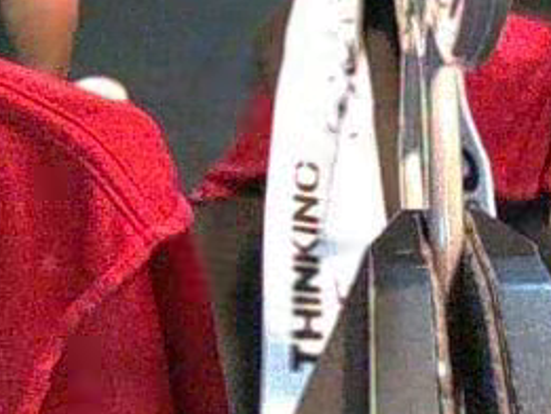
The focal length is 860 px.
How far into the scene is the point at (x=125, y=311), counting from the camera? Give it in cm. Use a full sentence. By my estimate, the point at (x=125, y=311) is 31.5cm from the camera.
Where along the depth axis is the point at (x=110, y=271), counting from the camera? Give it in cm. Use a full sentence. The point at (x=110, y=271) has a depth from the camera of 30.5cm.
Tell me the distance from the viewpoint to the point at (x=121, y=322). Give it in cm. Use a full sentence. By my estimate, the point at (x=121, y=322) is 31.7cm from the camera.
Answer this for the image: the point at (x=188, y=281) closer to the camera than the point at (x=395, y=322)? Nope.
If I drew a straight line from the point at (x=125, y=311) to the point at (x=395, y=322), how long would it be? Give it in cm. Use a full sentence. Taking depth into account, the point at (x=125, y=311) and the point at (x=395, y=322) are 24.4cm apart.
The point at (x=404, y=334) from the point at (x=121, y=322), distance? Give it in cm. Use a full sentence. The 3D distance between the point at (x=404, y=334) and the point at (x=121, y=322) comes to 24.8cm.
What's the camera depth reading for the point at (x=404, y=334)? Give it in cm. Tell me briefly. The camera depth at the point at (x=404, y=334) is 8.0cm.
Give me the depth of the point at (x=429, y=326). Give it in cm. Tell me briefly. The point at (x=429, y=326) sits 8.1cm from the camera.
